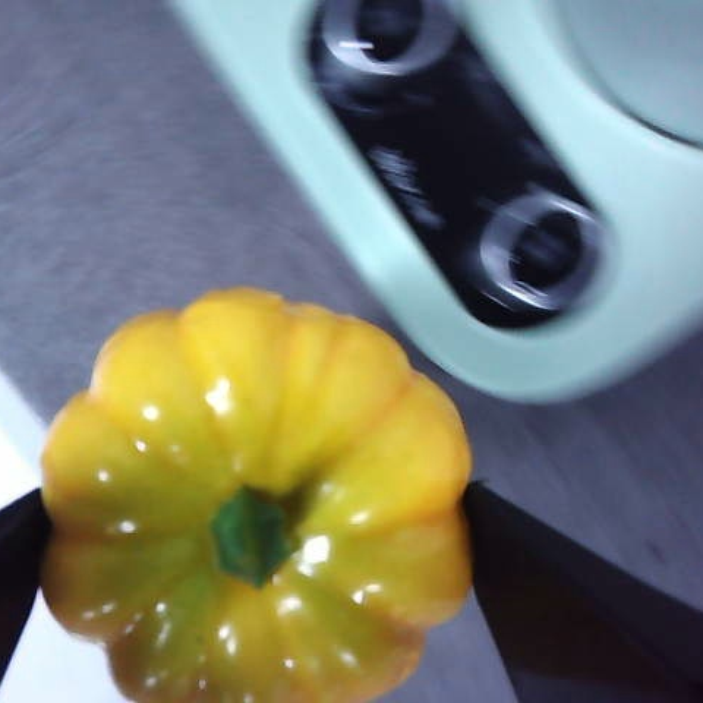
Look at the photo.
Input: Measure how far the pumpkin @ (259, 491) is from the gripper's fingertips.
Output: 26 mm
